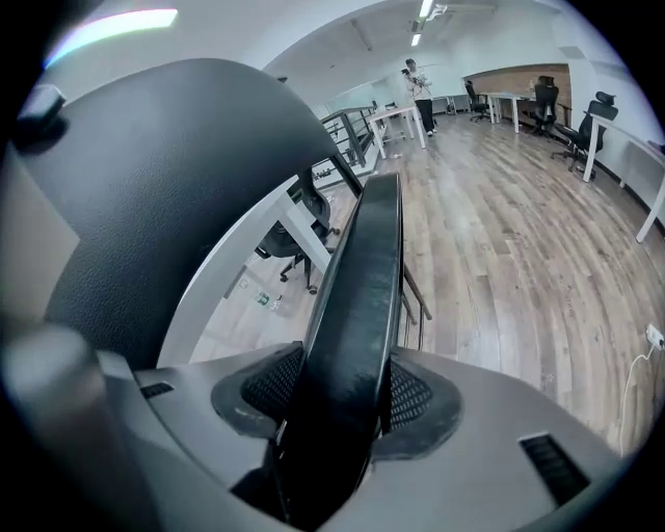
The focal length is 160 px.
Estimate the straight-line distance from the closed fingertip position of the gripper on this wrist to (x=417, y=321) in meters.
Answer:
0.78

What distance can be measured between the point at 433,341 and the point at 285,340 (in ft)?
3.12

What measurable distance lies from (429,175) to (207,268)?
2110 millimetres

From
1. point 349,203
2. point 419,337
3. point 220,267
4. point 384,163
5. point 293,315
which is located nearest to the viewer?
point 220,267

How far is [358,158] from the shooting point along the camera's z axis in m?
2.17

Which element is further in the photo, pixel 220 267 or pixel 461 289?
pixel 461 289

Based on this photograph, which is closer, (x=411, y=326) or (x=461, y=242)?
(x=411, y=326)

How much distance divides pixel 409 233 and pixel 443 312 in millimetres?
636

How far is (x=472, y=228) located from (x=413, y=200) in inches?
24.81

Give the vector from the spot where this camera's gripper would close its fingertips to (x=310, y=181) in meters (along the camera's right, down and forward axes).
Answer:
(-0.140, -0.528, 0.702)

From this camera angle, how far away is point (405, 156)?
2.14 meters

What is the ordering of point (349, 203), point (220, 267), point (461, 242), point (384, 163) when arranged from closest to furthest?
point (220, 267) < point (461, 242) < point (349, 203) < point (384, 163)

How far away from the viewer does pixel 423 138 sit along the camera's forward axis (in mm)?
2014

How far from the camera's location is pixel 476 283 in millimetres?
678

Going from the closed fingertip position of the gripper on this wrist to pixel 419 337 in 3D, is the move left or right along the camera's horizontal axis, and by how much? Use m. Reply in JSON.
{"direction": "right", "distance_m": 0.408}

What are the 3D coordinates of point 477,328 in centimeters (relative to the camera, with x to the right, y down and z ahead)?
(65.7, 29.4, 55.4)

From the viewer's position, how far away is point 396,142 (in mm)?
2894

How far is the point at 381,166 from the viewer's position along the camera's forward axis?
2186mm

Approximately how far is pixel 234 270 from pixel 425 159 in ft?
8.60

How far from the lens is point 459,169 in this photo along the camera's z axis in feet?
4.40

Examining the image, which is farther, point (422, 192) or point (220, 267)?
point (422, 192)

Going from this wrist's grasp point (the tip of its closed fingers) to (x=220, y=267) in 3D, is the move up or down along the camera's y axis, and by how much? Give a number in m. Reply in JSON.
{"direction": "up", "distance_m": 0.050}

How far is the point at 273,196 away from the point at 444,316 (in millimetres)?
872

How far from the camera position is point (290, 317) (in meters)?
1.16

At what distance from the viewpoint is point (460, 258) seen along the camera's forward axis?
2.645 feet

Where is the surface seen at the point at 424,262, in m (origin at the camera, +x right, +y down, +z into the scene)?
(0.552, -0.023, 0.907)

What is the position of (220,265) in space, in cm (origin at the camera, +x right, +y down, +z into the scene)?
(-22.7, -0.1, 26.7)
